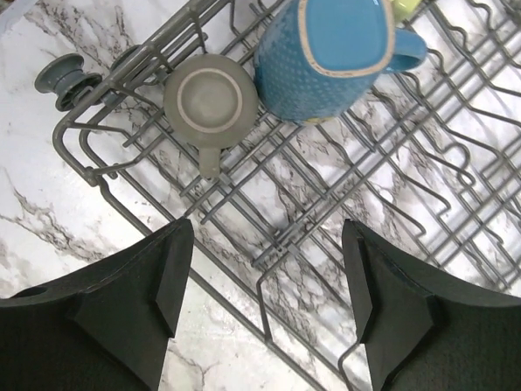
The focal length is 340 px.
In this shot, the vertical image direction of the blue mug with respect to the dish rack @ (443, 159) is up.
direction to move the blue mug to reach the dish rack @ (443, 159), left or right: right
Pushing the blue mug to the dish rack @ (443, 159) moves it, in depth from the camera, farther
